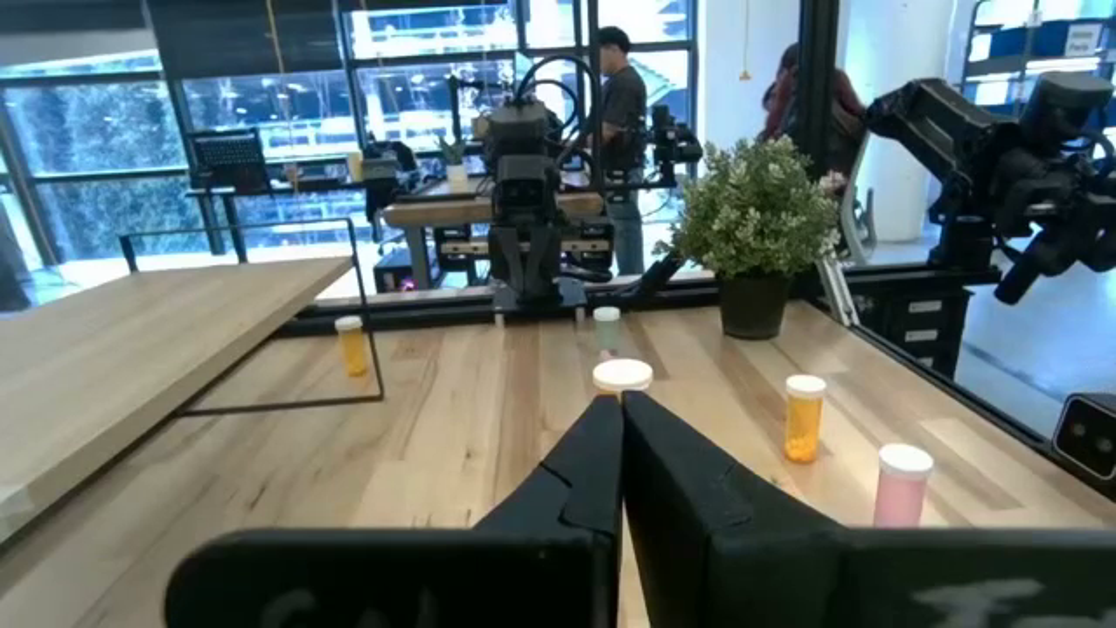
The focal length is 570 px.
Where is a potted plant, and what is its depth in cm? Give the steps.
Pixel: (757, 229)
Endpoints: (686, 190), (806, 268)
Span in the image = √((806 − 686)² + (268 − 190)²) = 143 px
Real span ≈ 14.8 cm
Depth = focal length × real span / span in the image = 570 × 14.8 / 143 = 59.0 cm
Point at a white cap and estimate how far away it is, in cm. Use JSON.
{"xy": [904, 461], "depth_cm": 31.0}
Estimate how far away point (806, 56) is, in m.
0.702
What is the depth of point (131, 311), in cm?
37.4
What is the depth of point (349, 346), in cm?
61.5
